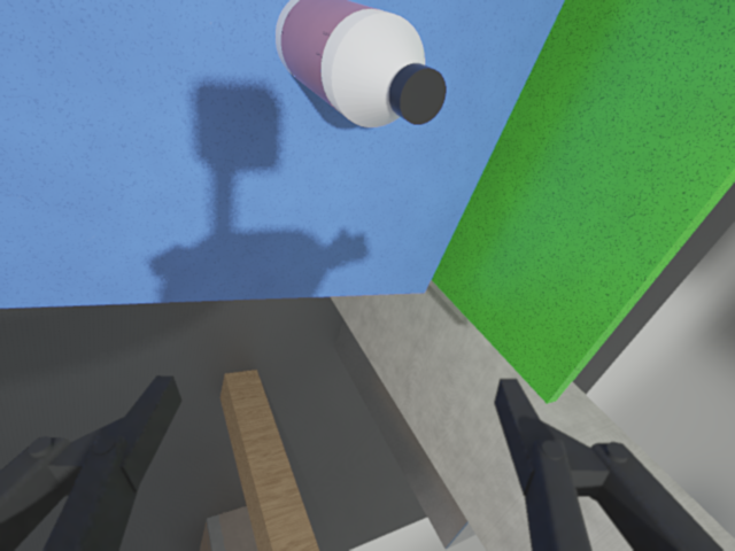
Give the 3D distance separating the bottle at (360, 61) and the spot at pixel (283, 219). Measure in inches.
8.7
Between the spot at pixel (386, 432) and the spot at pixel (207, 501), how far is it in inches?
54.4
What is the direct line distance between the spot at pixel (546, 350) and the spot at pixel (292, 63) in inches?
16.7
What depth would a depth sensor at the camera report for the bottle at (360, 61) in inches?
9.2
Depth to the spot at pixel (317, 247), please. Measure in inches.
18.6
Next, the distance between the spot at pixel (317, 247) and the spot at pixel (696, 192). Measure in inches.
14.8
